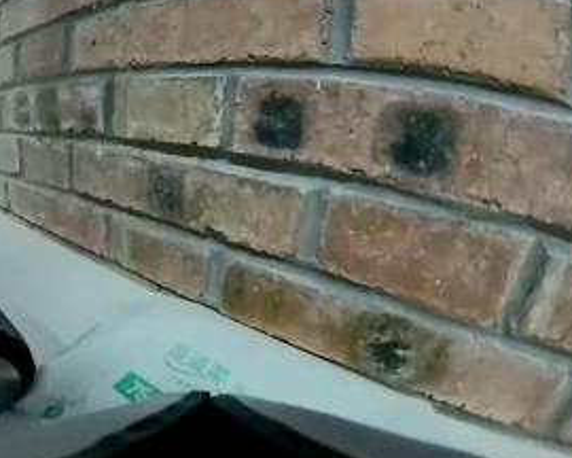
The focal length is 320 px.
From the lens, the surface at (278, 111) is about 0.186 meters away.
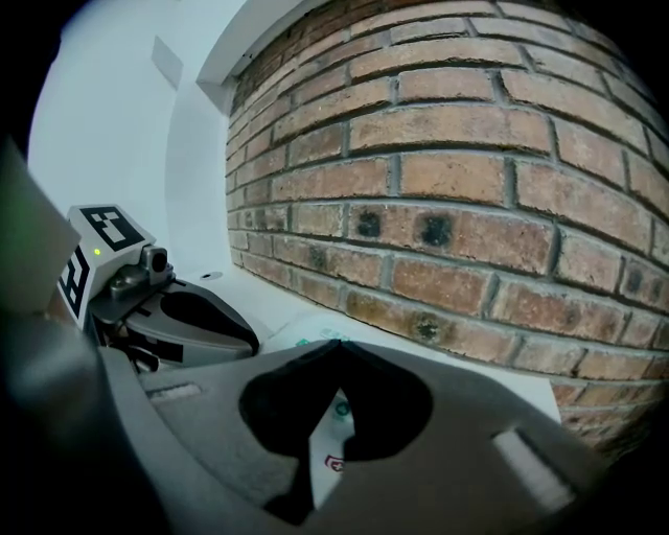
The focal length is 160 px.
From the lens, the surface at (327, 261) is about 0.247 meters away.
